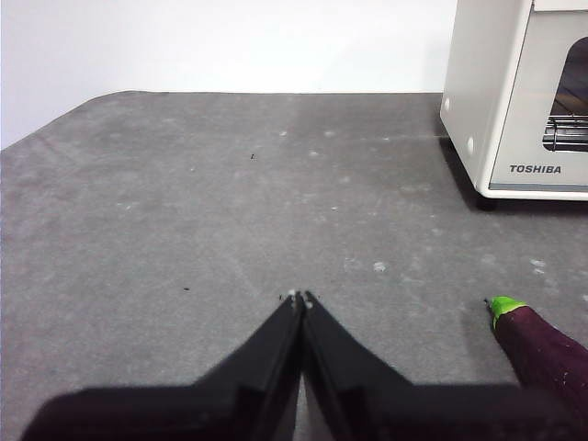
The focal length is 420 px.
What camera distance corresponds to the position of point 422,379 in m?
0.246

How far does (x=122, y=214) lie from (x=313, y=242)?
193mm

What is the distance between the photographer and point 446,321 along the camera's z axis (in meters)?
0.284

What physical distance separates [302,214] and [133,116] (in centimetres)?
40.5

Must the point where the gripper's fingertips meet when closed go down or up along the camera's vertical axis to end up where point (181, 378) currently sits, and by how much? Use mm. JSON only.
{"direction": "down", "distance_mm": 65}

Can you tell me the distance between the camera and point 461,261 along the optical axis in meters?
0.336

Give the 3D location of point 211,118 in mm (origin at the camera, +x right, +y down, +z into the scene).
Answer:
(-137, -157, 642)

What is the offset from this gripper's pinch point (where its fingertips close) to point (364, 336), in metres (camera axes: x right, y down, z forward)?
(0.041, 0.046, 0.151)

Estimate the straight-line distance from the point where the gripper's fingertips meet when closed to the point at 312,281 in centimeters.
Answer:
19.9

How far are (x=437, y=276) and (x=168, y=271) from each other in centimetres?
21.2

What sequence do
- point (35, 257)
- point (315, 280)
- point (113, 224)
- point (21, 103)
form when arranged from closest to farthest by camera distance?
point (315, 280) < point (35, 257) < point (113, 224) < point (21, 103)

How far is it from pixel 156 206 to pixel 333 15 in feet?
1.485

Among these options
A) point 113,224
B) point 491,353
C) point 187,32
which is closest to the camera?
point 491,353

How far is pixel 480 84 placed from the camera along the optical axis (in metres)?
0.370

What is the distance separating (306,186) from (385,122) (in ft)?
0.732

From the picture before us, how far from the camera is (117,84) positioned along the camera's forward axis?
2.473 feet

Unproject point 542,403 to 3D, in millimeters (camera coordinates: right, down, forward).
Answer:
(31, 23, 53)

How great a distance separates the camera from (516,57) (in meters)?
0.306

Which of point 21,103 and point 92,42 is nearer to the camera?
point 92,42

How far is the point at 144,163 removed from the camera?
511 millimetres

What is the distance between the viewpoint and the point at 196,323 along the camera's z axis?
0.944ft

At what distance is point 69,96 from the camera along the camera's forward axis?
0.767 metres

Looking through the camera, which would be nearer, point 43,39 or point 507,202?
point 507,202

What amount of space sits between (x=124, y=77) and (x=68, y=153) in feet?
0.877

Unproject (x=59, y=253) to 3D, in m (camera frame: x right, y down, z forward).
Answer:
(-0.207, 0.027, 0.360)

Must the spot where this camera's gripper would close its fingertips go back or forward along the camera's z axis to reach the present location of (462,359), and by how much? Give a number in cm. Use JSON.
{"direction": "forward", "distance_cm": 13.4}
